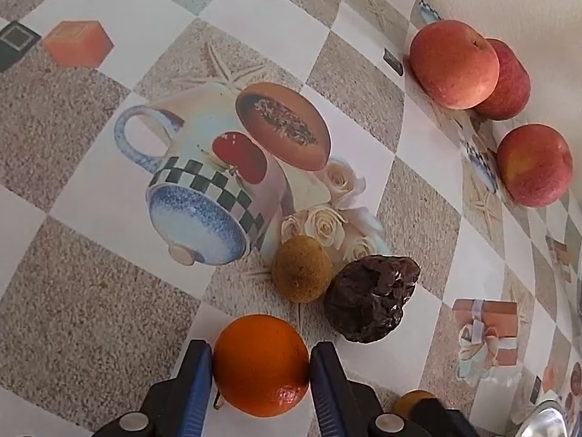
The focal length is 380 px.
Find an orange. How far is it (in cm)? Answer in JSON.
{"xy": [258, 355], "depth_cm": 11.2}
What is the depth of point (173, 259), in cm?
13.6
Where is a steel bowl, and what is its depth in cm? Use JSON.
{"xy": [542, 436], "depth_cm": 23.5}
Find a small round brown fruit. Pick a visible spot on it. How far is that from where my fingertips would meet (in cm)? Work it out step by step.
Where the fingertips would meet: at (255, 349), depth ≈ 13.1 cm
Small round brown fruit: at (303, 266), depth ≈ 14.0 cm
Ahead = object depth - fingertip depth = 14.0 - 13.1 = 0.9 cm
Right of the fingertips ≈ 1.8 cm
Down from the fingertips ≈ -2.9 cm
Straight-line distance = √(ahead² + right² + down²) = √(0.9² + 1.8² + (-2.9)²) = 3.5 cm
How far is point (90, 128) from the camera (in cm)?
12.8
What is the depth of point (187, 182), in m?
0.143
